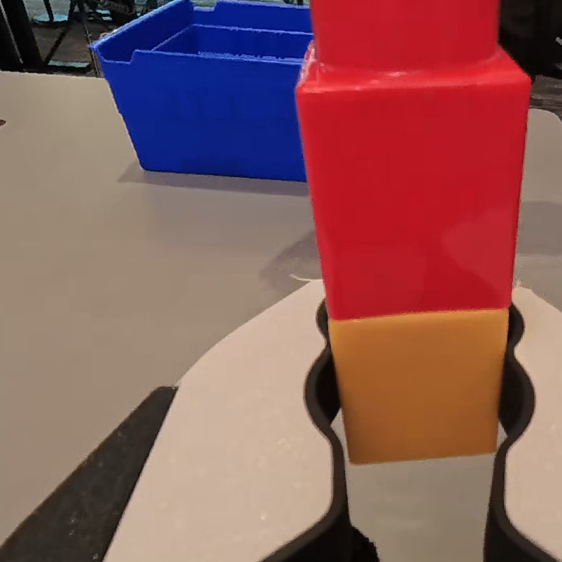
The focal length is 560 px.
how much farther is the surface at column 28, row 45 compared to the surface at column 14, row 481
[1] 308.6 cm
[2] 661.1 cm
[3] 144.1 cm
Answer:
[1] 308.6 cm
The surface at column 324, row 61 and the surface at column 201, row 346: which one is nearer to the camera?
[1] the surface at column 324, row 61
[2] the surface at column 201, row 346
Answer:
[1] the surface at column 324, row 61
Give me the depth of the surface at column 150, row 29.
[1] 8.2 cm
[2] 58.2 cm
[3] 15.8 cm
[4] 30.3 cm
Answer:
[2] 58.2 cm
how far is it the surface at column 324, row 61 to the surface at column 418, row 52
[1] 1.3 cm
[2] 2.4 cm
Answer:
[1] 1.3 cm
